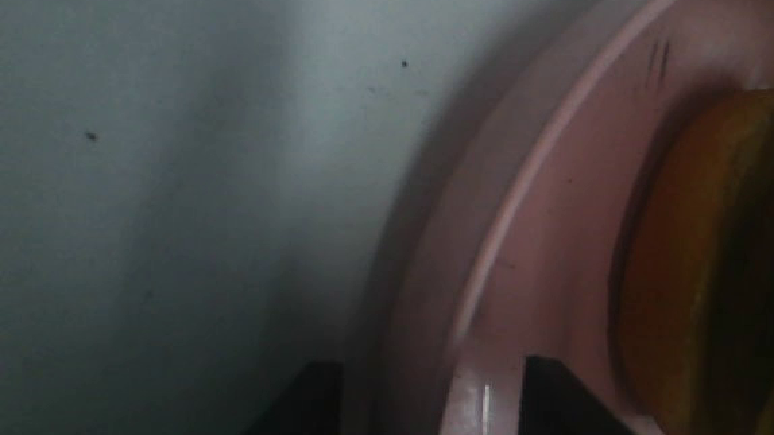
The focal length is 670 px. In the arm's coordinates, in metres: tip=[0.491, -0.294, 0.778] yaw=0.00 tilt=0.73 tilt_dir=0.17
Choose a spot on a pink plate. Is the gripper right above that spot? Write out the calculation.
Pink plate: pixel (540, 206)
Spot straight below the gripper: (380, 379)
Offset right in the picture: about 0.041 m
Offset up in the picture: about 0.030 m
Picture right, in the arm's axes = (cos(yaw), sin(yaw)) = (cos(0.00), sin(0.00)) = (1.000, 0.000)
Picture up, in the arm's axes = (-sin(yaw), cos(yaw)) = (0.000, 1.000)
Move = offset right * picture right + offset up * picture up = 0.041 * (1.000, 0.000) + 0.030 * (0.000, 1.000) = (0.041, 0.030) m
Target = tip + move = (0.491, -0.294) + (0.041, 0.030) = (0.532, -0.264) m
Length of the move = sqrt(0.041^2 + 0.030^2) = 0.051 m
Lined up (within 0.02 m)? 0.051 >= 0.02, so no
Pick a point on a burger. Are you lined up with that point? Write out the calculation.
Burger: pixel (728, 327)
Spot straight below the gripper: (380, 379)
Offset right in the picture: about 0.070 m
Offset up in the picture: about 0.003 m
Picture right, in the arm's axes = (cos(yaw), sin(yaw)) = (cos(0.00), sin(0.00)) = (1.000, 0.000)
Picture up, in the arm's axes = (-sin(yaw), cos(yaw)) = (0.000, 1.000)
Move = offset right * picture right + offset up * picture up = 0.070 * (1.000, 0.000) + 0.003 * (0.000, 1.000) = (0.070, 0.003) m
Target = tip + move = (0.491, -0.294) + (0.070, 0.003) = (0.561, -0.291) m
Length of the move = sqrt(0.070^2 + 0.003^2) = 0.070 m
Lined up (within 0.02 m)? 0.070 >= 0.02, so no
